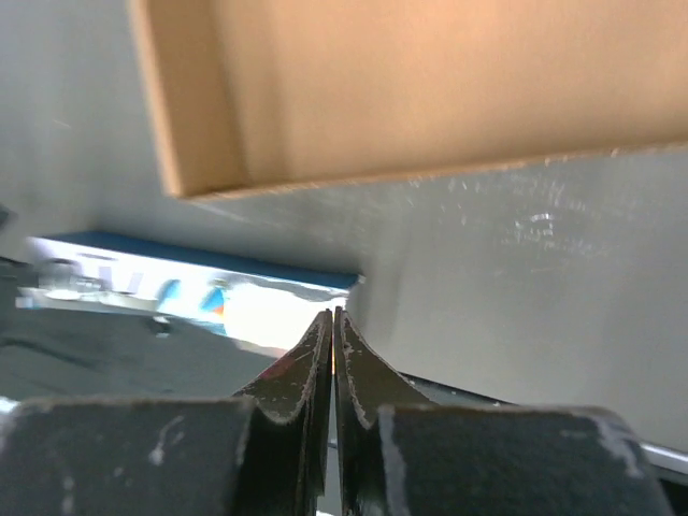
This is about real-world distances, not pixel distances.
the point at column 369, row 355–the point at column 466, row 140 distance ... 6 inches
depth to the point at column 466, row 140 ... 8 inches
the point at column 517, row 284 observed depth ... 9 inches
